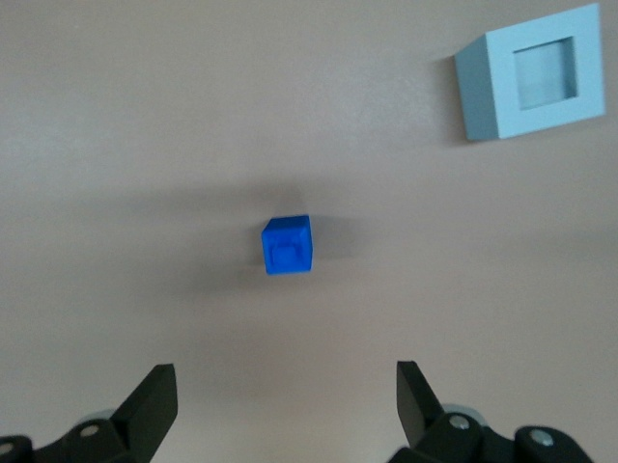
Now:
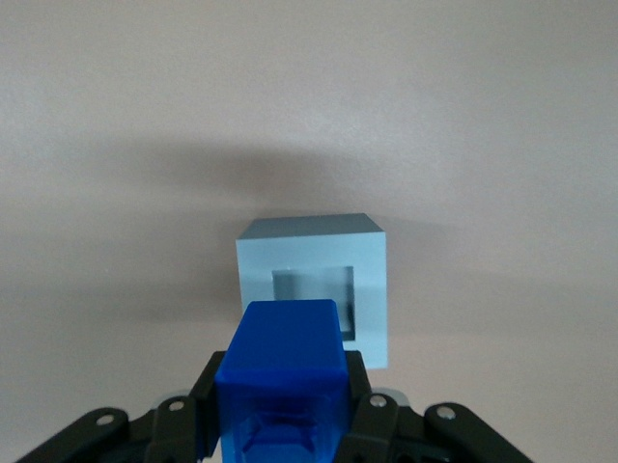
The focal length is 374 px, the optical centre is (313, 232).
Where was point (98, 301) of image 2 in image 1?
[343, 144]
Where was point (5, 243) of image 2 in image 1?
[271, 110]
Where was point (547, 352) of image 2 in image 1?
out of view
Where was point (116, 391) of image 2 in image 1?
[361, 217]
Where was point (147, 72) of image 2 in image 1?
out of view
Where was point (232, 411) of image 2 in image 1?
moved
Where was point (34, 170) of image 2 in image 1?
[289, 47]
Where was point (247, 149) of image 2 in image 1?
out of view
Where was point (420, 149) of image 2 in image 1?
out of view
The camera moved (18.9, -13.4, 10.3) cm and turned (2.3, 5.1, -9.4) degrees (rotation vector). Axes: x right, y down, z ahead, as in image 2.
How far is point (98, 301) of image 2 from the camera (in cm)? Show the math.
Match in image 1: (343, 144)
Lens distortion: small
With the camera's turn undone = (343, 144) rotated by (-2.3, -5.1, 9.4) degrees = (322, 163)
Parallax in x = 322 - 98 = 224 px
Pixels from centre = 322 - 313 = 9 px
Depth = (focal length * move right - pixels from centre * move ahead) / parallax = (374 * 18.9 - 9 * 10.3) / 224 = (7068.6 - 92.7) / 224 = 6975.9 / 224 = 31.1 cm
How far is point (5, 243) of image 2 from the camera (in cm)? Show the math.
Match in image 1: (271, 110)
Lens distortion: small
With the camera's turn undone = (271, 110) rotated by (-2.3, -5.1, 9.4) degrees = (257, 117)
Parallax in x = 257 - 5 = 252 px
Pixels from centre = 257 - 313 = -56 px
Depth = (focal length * move right - pixels from centre * move ahead) / parallax = (374 * 18.9 - (-56) * 10.3) / 252 = (7068.6 - (-576.8)) / 252 = 7645.4 / 252 = 30.3 cm
